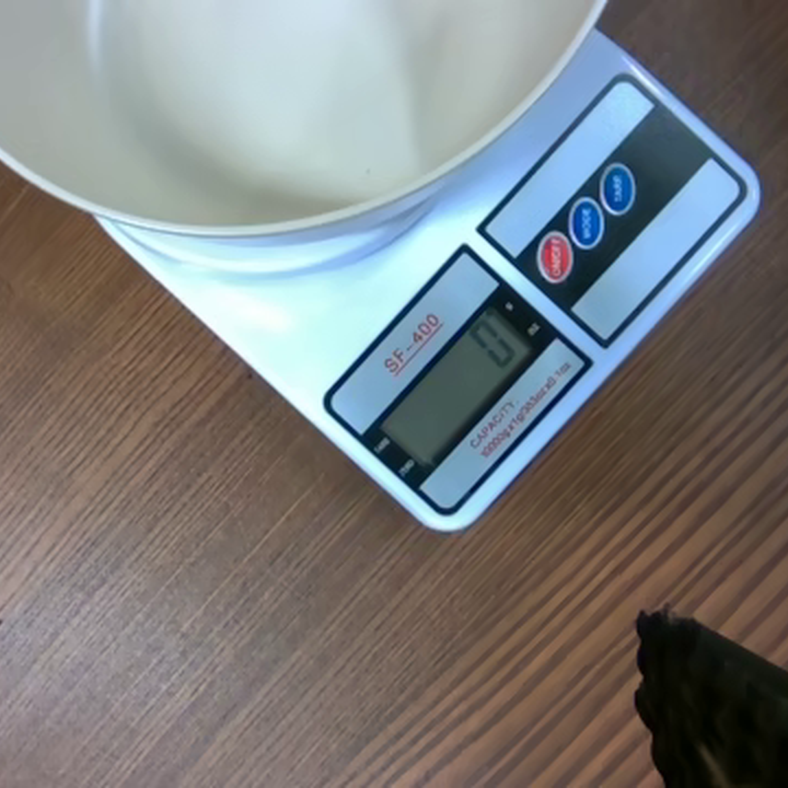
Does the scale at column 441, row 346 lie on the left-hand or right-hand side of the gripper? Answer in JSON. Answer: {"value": "right"}
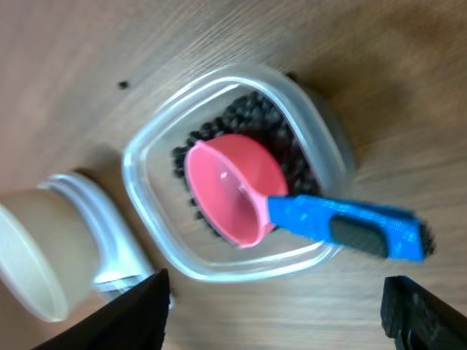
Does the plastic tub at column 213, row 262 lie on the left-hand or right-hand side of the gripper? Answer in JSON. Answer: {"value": "left"}
